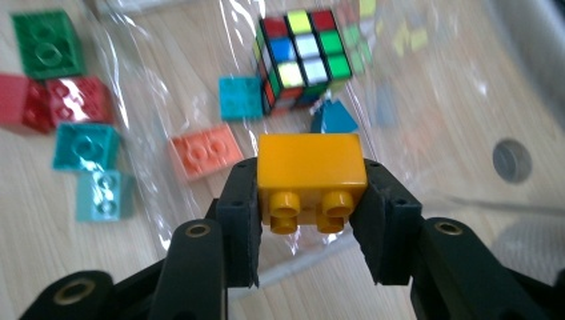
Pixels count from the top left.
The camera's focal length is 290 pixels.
Prompt: Which direction would be a mistaken instruction for sliding from the orange brick at (203, 154) over to the colour puzzle cube at (303, 56) in this image, left or right?
a. right b. left
Response: b.

Prompt: Suppose the gripper picks items starting from the bottom of the frame and working up. Which of the orange brick at (203, 154) or the colour puzzle cube at (303, 56) does it pick first?
a. the colour puzzle cube b. the orange brick
Response: b.

Prompt: Drawing a vertical divider line midway between the colour puzzle cube at (303, 56) and the orange brick at (203, 154), which side of it is the colour puzzle cube at (303, 56) on, right or left?
a. left b. right
Response: b.

